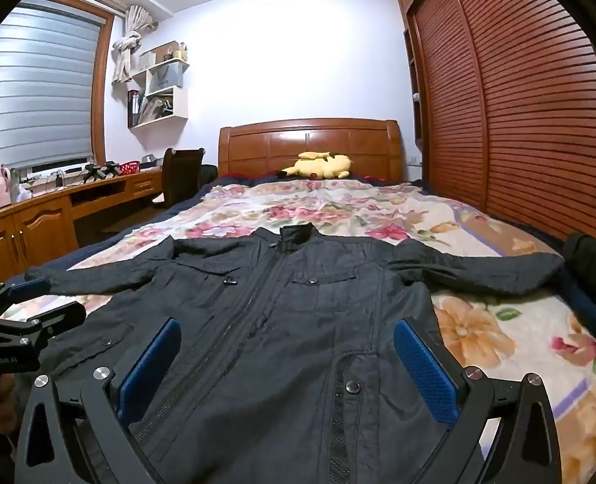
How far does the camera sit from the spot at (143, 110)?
approximately 1743mm
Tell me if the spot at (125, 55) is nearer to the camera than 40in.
nope
